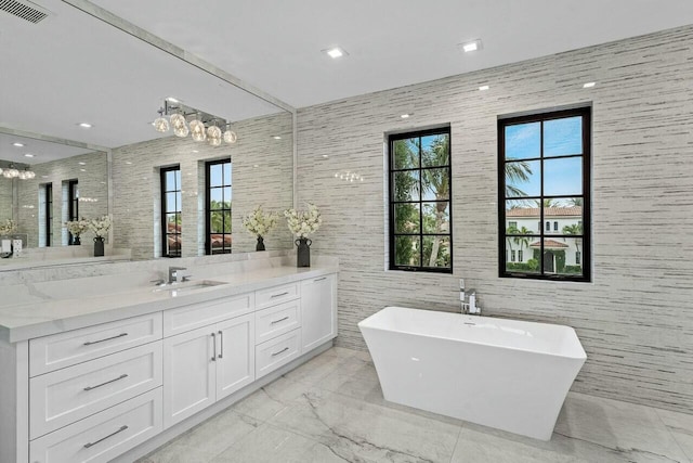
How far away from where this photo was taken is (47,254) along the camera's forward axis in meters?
2.17

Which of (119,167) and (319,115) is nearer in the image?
(119,167)

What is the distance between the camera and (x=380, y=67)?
3.04 meters

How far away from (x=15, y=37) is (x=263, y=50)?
148cm

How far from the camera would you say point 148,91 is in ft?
8.79

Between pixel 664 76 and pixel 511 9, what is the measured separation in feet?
4.21

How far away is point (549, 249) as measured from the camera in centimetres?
303

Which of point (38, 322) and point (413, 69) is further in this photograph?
point (413, 69)

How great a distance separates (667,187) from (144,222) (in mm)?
3830

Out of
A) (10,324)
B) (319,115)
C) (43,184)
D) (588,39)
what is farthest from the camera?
(319,115)

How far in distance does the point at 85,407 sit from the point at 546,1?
344 centimetres

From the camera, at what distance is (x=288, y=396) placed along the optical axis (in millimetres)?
2746

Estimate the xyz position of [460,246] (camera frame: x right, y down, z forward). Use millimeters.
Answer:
(1042, 138, 3203)

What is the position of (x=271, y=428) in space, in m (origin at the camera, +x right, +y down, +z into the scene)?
(-0.50, 1.30, 2.32)

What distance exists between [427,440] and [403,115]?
108 inches

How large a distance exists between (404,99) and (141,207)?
252 centimetres

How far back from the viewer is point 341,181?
380 centimetres

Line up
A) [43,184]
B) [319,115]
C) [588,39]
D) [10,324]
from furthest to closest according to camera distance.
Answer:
[319,115] → [588,39] → [43,184] → [10,324]

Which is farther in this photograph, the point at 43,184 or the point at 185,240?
the point at 185,240

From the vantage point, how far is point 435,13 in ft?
7.53

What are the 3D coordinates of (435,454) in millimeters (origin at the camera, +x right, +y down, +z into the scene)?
(521, 1301, 2049)

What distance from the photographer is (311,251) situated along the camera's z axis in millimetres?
3988

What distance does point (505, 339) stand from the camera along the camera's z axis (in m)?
2.82
